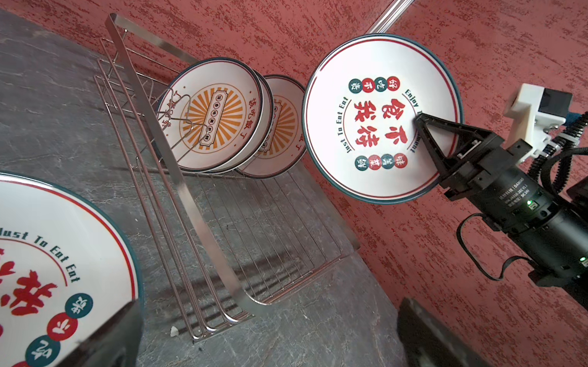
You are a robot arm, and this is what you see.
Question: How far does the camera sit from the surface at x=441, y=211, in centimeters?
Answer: 74.2 cm

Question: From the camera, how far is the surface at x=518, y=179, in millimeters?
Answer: 288 mm

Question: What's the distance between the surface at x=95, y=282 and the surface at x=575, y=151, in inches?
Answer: 18.8 in

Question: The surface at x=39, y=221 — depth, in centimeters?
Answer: 20.1 cm

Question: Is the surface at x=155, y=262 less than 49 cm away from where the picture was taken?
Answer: Yes

